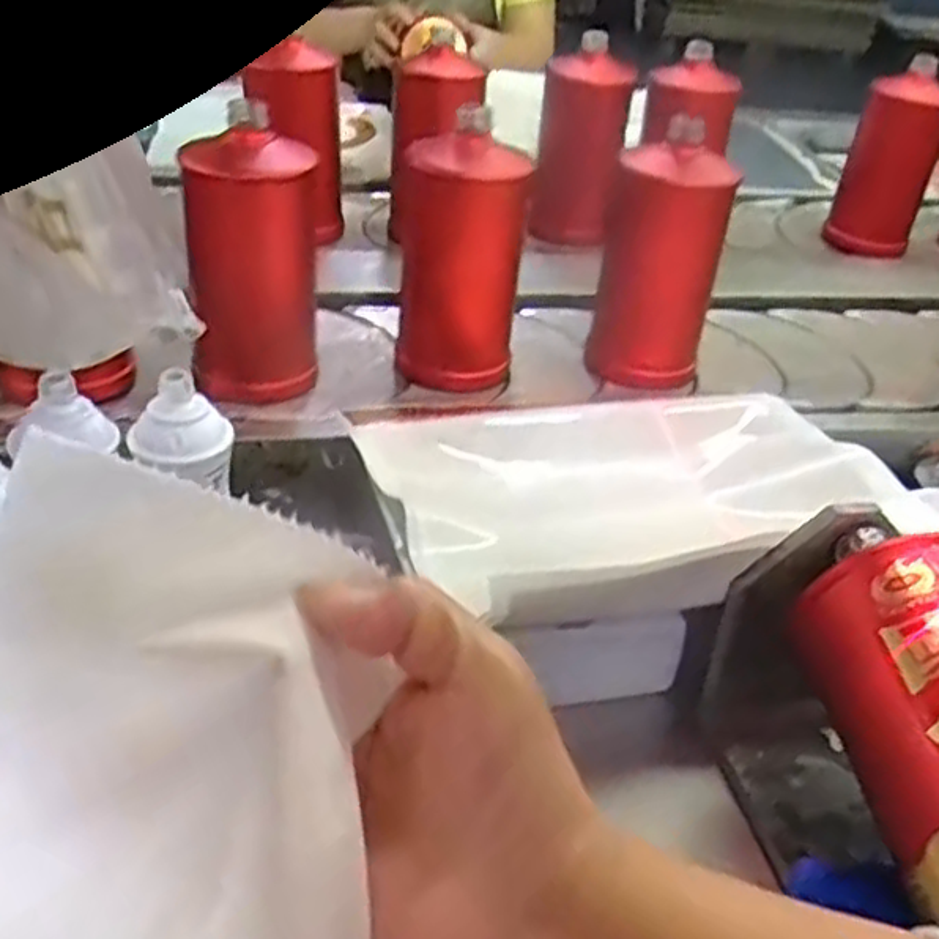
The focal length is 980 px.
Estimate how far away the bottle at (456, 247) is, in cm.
70.4
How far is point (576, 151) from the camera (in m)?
0.916
